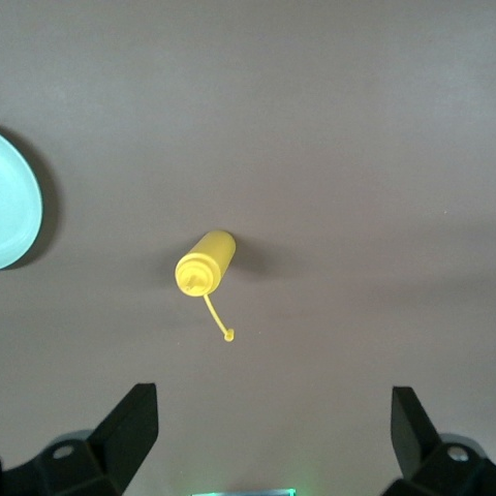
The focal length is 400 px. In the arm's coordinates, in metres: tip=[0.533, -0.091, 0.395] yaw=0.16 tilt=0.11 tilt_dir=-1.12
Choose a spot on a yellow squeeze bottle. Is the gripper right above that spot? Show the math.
Yellow squeeze bottle: pixel (202, 268)
Spot straight below the gripper: (284, 229)
Offset right in the image: about -0.083 m
Offset up in the image: about -0.014 m
Image right, in the arm's axes = (cos(yaw), sin(yaw)) = (cos(0.16), sin(0.16)) = (0.987, 0.159)
Image up, in the arm's axes = (-sin(yaw), cos(yaw)) = (-0.159, 0.987)
Move = offset right * image right + offset up * image up = -0.083 * (0.987, 0.159) + (-0.014) * (-0.159, 0.987) = (-0.080, -0.027) m
New position = tip + move = (0.533, -0.091) + (-0.080, -0.027) = (0.453, -0.118) m
Length of the move = sqrt((-0.080)^2 + (-0.027)^2) = 0.084 m
Lined up (within 0.02 m)? 0.084 >= 0.02, so no
